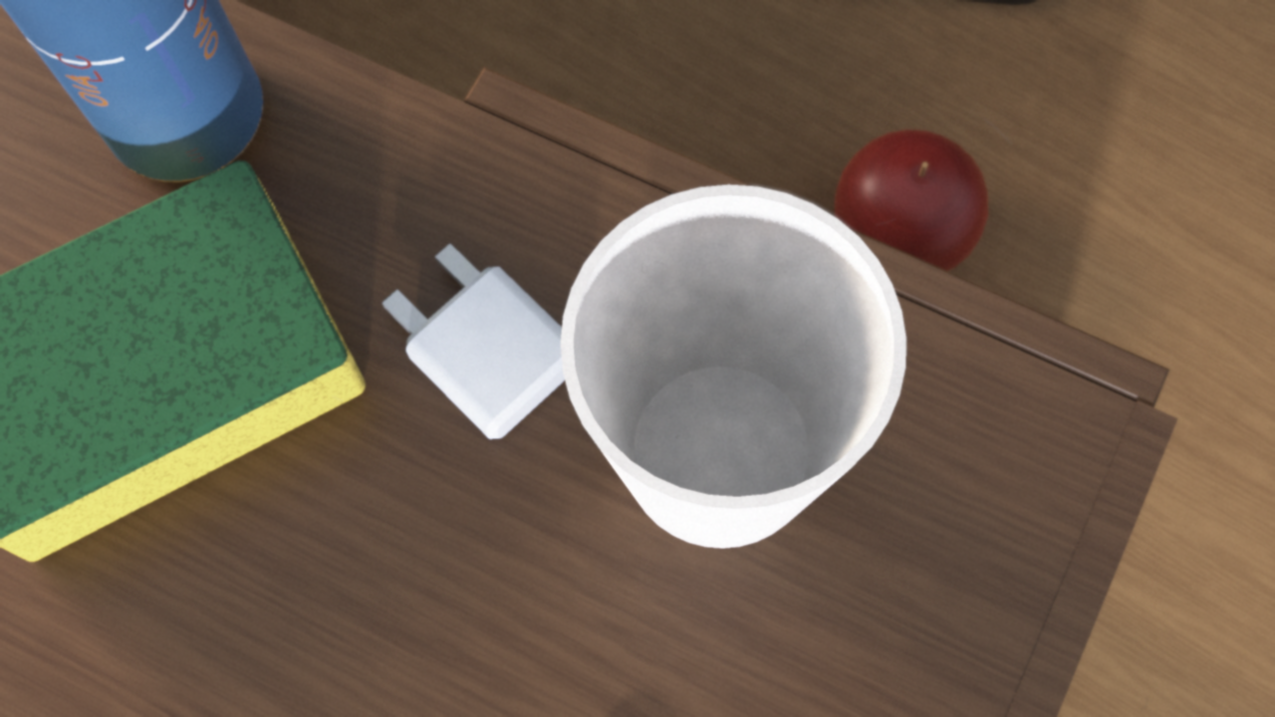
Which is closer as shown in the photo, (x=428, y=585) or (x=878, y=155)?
(x=428, y=585)

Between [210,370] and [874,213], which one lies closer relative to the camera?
[210,370]

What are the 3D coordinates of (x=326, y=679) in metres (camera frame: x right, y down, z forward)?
(-0.090, 0.093, 0.441)

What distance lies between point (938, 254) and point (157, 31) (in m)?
0.40

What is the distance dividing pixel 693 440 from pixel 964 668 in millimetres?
103

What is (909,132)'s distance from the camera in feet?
2.36

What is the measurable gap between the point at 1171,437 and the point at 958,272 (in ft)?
0.42

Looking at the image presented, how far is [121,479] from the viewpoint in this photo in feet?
1.43

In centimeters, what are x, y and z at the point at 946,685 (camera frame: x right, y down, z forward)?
(8.9, 9.4, 43.7)

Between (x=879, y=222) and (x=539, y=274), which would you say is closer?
(x=539, y=274)

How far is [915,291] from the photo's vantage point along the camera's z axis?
478mm

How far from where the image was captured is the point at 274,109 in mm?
504

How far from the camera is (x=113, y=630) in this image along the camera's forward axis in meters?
0.45

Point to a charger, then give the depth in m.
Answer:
(484, 346), 0.459 m

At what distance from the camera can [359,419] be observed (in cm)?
46.7

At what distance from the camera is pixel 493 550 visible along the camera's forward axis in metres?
0.45

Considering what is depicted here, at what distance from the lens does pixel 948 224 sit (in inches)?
27.63

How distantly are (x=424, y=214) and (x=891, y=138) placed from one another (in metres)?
0.30
